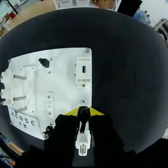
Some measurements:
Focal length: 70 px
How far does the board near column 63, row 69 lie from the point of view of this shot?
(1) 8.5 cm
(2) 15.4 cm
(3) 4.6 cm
(2) 15.4 cm
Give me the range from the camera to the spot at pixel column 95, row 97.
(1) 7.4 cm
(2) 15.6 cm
(2) 15.6 cm
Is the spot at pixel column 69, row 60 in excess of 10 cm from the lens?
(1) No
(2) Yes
(2) Yes
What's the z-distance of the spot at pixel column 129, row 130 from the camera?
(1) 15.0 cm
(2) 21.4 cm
(1) 15.0 cm
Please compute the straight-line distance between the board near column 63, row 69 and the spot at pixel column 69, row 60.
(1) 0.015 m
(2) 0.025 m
(2) 0.025 m
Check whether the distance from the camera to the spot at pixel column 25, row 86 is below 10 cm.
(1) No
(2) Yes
(1) No
